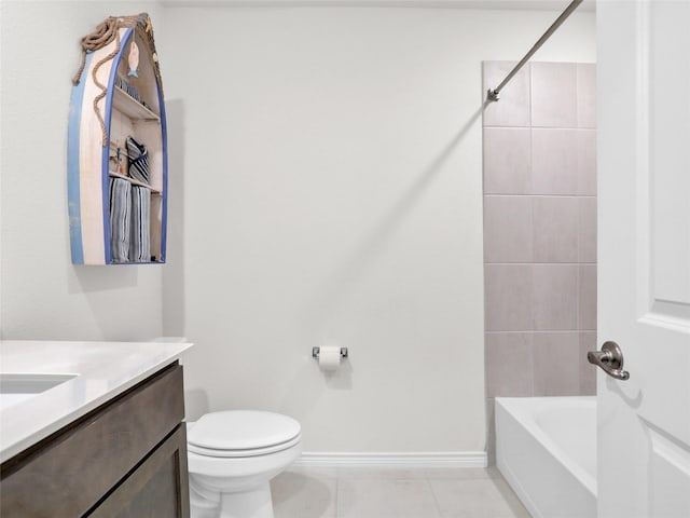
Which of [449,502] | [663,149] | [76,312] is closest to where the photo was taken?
[663,149]

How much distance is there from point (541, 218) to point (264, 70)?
160 centimetres

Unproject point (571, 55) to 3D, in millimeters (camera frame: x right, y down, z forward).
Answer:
(1171, -1049, 2176)

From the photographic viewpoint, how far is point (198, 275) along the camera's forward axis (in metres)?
2.14

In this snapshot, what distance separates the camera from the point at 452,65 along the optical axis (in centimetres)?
215

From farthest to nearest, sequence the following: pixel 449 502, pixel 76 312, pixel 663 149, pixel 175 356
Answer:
pixel 449 502 > pixel 76 312 > pixel 175 356 > pixel 663 149

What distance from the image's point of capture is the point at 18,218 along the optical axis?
3.92 ft

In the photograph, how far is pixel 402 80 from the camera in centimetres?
215

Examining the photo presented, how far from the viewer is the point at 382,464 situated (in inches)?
84.6

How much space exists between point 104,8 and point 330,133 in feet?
3.45

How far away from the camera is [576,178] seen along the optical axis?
2.15 m

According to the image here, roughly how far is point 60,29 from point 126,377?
1.24m

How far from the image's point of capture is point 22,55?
122 centimetres

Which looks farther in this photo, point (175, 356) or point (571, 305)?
point (571, 305)

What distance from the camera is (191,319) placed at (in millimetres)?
2152

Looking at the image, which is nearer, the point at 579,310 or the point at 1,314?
the point at 1,314

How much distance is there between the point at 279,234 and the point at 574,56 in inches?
69.8

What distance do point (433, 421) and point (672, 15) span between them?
6.29 feet

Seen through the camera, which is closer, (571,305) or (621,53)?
(621,53)

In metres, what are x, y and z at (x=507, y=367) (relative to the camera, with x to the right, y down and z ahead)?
(0.83, 0.56, 2.16)

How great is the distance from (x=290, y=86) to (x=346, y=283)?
1038 mm

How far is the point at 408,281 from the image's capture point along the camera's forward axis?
84.9 inches

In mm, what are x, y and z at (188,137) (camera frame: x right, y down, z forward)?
(-795, -615, 2137)
